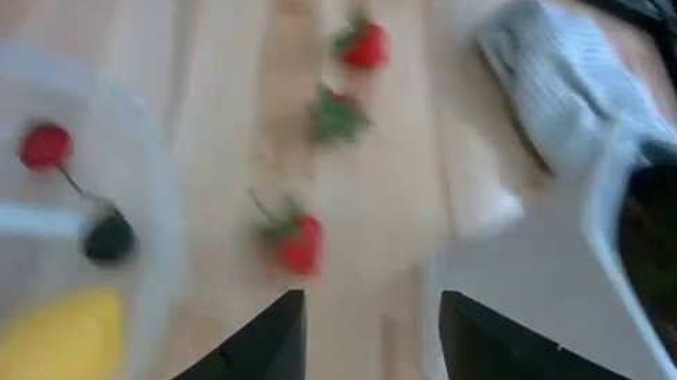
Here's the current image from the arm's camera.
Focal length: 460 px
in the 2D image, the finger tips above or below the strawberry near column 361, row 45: below
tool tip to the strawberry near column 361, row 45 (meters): 0.26
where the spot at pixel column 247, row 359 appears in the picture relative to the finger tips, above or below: below
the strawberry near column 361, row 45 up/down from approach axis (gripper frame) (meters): 0.07 up
